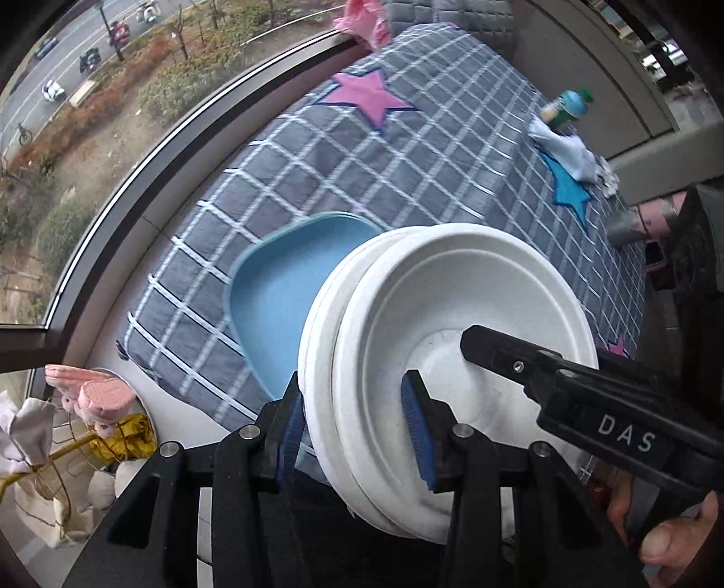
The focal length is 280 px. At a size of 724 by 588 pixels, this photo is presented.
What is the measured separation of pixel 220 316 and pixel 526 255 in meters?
0.215

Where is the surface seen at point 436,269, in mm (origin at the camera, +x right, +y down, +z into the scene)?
(38, -18, 125)

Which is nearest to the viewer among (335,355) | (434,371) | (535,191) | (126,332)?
(335,355)

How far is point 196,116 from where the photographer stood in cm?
52.5

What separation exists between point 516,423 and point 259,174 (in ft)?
0.877

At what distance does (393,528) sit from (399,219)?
0.240m

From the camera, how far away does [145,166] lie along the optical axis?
492mm

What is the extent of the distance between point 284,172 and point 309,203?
0.038 metres

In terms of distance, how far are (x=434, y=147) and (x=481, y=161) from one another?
6.7 cm

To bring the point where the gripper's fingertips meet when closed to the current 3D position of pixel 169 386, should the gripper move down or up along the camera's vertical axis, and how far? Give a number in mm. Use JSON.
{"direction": "down", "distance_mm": 30}

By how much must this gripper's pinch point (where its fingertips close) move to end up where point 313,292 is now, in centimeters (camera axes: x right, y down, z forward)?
(-3.3, -4.8, 9.2)

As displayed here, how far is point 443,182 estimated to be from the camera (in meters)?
0.265

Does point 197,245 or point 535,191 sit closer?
point 197,245

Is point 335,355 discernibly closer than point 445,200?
Yes

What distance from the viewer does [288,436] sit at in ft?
0.254

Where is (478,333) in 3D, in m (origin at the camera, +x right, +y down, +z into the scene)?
(0.059, 0.011, 0.123)

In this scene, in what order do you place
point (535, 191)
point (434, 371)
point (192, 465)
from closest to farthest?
point (192, 465) → point (434, 371) → point (535, 191)

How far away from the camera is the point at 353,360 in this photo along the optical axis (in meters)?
0.091

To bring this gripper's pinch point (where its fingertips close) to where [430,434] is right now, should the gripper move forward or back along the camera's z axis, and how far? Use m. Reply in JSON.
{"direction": "back", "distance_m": 0.054}

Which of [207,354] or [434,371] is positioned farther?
[207,354]

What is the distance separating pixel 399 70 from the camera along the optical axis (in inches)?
10.16

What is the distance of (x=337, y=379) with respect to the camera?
89 millimetres

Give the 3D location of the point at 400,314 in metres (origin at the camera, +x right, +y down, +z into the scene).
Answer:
(0.020, 0.003, 0.124)

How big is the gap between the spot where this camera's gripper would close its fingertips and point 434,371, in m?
0.042

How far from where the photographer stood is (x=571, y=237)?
31.4cm

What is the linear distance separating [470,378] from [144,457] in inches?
33.44

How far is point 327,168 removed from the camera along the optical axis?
234 millimetres
